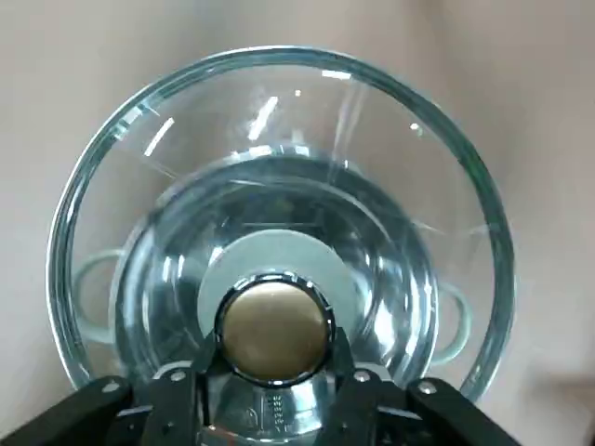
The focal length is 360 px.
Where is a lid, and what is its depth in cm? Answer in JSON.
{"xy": [277, 197], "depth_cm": 20.5}
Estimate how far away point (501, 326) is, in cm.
18.5
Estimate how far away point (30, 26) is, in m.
0.358
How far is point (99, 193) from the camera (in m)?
0.324
